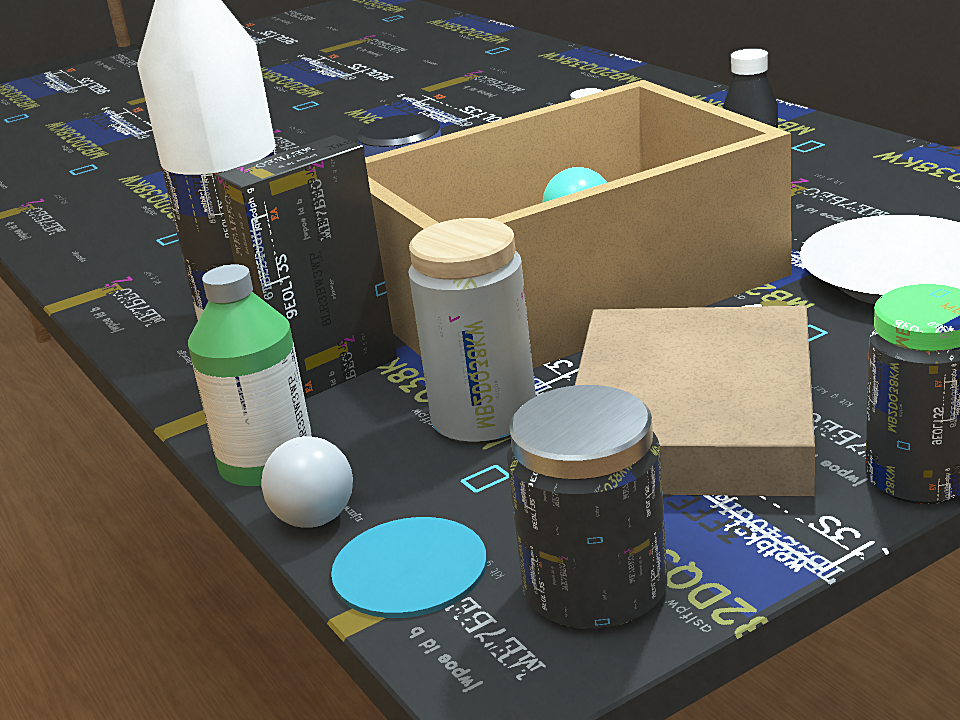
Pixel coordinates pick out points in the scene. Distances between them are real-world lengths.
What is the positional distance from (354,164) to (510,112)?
2.009 feet

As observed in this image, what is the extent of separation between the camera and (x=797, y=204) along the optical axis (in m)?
1.210

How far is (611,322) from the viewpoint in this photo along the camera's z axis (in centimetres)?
96.6

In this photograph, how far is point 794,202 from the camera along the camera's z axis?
1.215 metres

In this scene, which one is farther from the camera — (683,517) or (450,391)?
(450,391)

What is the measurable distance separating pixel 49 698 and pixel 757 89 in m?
1.241

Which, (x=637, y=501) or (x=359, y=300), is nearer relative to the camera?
(x=637, y=501)

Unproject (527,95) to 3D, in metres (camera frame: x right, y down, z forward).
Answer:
(0.056, -0.312, 1.585)

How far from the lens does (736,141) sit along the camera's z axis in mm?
1073

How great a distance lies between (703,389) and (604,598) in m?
0.205

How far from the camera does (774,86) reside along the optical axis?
3.209 m

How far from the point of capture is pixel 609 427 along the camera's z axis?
2.285ft

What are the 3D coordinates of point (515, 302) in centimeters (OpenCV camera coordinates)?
(2.3, -3.7, 87.3)

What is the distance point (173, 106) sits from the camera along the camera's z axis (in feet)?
3.184

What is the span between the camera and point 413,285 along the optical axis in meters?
0.873

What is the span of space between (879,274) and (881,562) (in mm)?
360

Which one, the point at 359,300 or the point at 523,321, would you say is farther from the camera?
the point at 359,300
